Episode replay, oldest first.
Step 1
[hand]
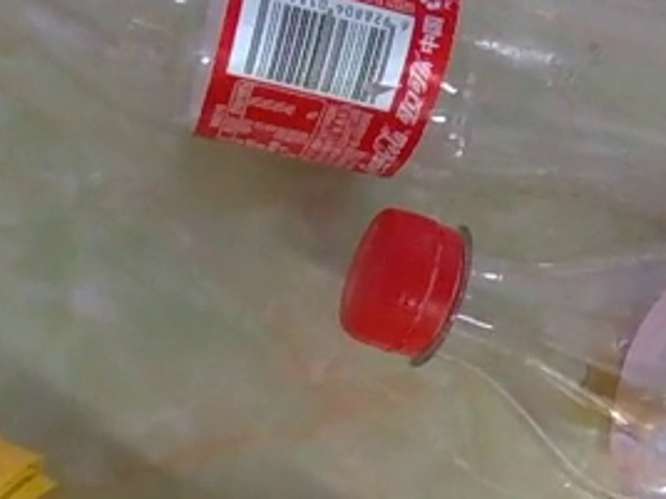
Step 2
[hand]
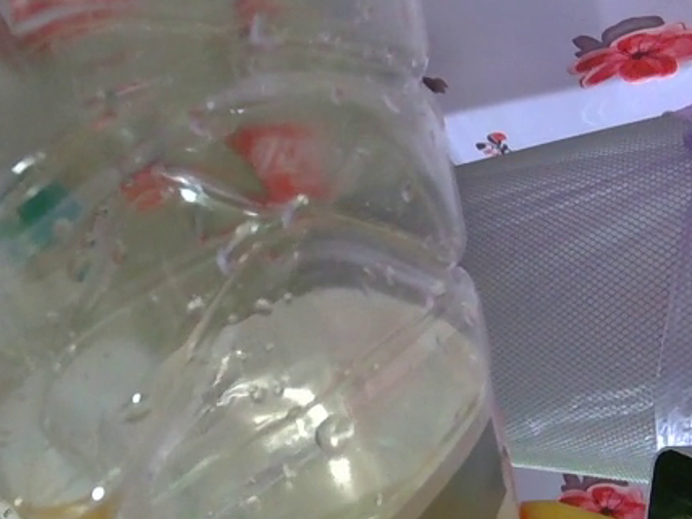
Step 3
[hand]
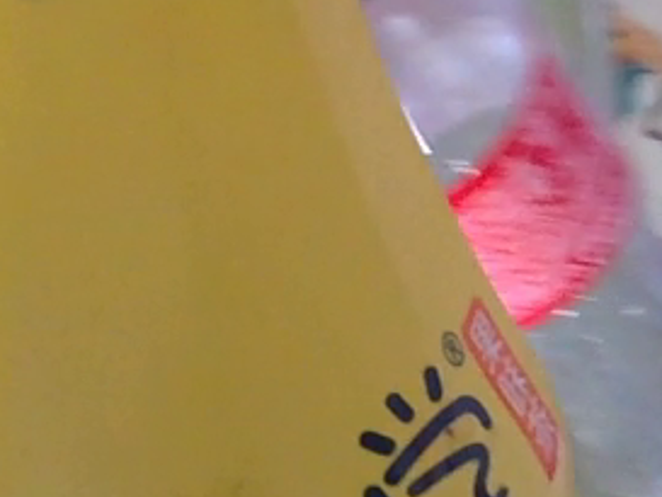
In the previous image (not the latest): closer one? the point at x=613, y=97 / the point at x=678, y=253 point at x=678, y=253
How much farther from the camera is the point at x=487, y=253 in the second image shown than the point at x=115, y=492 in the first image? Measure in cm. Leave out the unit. 16.1
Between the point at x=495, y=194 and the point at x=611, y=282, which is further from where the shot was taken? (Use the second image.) point at x=495, y=194
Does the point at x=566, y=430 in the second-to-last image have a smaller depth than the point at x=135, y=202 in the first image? nope
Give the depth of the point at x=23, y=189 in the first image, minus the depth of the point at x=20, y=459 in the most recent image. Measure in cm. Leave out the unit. 16.8
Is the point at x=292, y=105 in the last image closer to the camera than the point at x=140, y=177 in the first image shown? yep
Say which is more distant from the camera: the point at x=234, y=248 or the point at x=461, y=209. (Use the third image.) point at x=461, y=209
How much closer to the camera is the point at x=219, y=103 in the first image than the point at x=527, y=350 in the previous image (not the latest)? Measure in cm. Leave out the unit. 14.5
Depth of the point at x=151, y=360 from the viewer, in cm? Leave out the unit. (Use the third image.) 5.9
